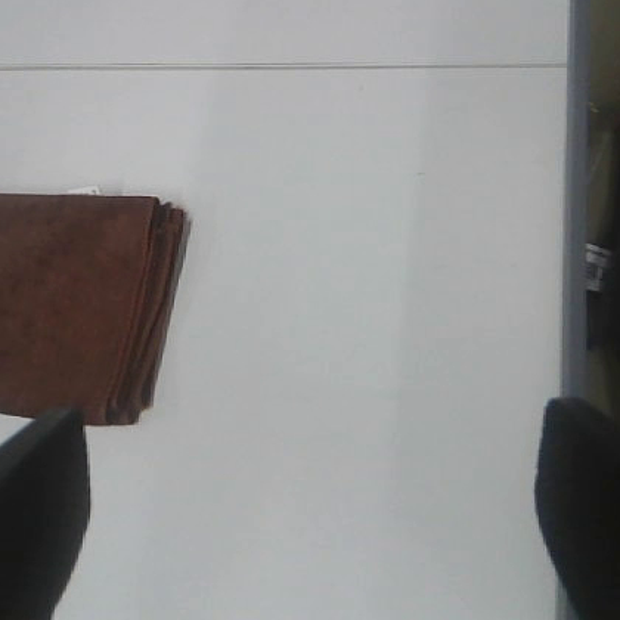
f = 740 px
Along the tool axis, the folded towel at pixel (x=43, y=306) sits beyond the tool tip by 0.346 meters.
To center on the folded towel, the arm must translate left.
